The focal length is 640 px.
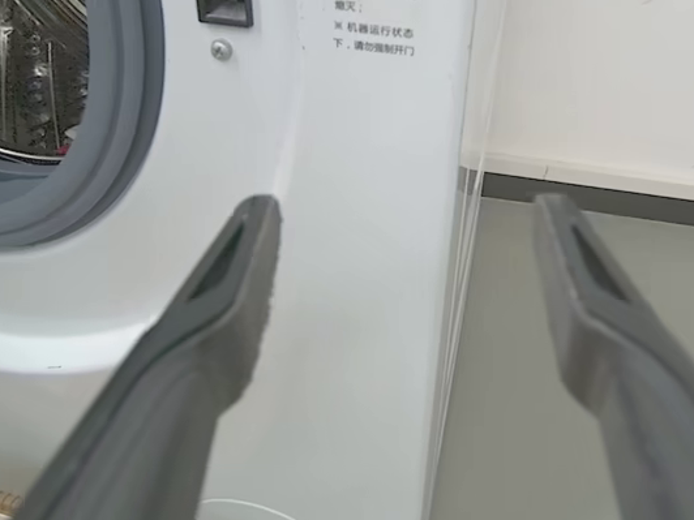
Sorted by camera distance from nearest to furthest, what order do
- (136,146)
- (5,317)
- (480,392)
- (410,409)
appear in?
(136,146)
(410,409)
(5,317)
(480,392)

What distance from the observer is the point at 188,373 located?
0.271ft

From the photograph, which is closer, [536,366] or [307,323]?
[307,323]

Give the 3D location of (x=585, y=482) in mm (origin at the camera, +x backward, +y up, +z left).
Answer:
(-614, -209, -224)

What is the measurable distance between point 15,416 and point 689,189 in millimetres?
819

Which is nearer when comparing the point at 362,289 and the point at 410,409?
the point at 362,289

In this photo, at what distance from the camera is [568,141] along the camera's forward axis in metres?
0.869

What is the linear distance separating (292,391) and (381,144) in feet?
0.571

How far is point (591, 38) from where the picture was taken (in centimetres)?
76.7

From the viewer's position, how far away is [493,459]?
2.096ft

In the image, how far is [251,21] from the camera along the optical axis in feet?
0.816

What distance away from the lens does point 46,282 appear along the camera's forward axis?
39.9 centimetres

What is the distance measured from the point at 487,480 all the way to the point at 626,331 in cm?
58.8

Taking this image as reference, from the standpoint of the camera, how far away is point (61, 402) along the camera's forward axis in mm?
440

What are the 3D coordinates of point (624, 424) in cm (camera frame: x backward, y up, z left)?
(-7.6, -1.9, -3.3)

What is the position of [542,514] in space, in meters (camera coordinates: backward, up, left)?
(-0.596, -0.228, -0.177)

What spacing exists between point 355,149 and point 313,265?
6.9 centimetres

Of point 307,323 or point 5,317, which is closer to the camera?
point 307,323

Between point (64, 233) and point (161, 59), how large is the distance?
0.141m

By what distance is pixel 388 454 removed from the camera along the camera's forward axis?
38.9 cm

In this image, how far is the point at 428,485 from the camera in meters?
0.433

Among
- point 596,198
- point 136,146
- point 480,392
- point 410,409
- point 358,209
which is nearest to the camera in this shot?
point 358,209

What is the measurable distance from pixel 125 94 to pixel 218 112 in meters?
0.043
